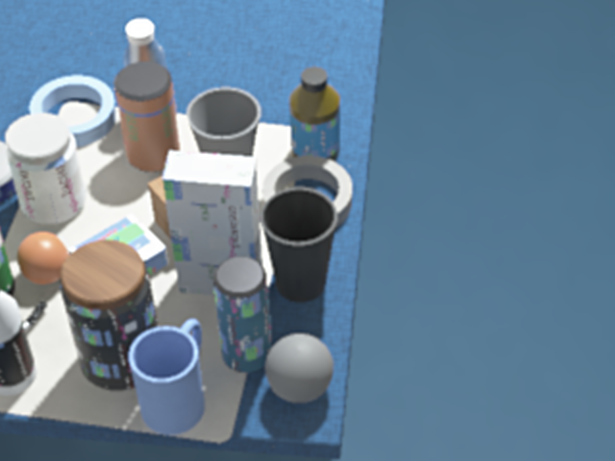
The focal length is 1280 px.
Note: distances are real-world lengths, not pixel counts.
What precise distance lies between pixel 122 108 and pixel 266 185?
0.186 metres

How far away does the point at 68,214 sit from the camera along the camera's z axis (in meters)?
1.478

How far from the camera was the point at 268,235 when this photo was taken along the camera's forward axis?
1.328 metres

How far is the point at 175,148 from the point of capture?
1.533 meters

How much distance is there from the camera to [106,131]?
1.582 metres

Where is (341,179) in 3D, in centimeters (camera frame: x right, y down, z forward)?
(3.9, -5.9, 149.5)

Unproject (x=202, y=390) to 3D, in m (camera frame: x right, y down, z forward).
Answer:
(-0.106, 0.163, 1.293)

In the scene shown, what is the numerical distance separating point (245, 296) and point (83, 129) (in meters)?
0.419

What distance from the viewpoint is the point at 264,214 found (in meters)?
1.350

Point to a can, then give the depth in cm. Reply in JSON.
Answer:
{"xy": [147, 114], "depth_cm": 146.6}

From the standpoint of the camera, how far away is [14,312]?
126.4 cm

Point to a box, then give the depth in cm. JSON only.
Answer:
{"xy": [210, 214], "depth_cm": 131.3}

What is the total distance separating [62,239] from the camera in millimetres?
1472

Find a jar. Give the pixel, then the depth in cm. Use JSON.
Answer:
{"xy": [45, 168], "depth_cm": 141.6}

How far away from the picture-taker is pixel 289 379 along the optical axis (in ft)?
4.171

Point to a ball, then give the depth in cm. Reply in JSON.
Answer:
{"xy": [298, 367], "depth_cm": 126.9}
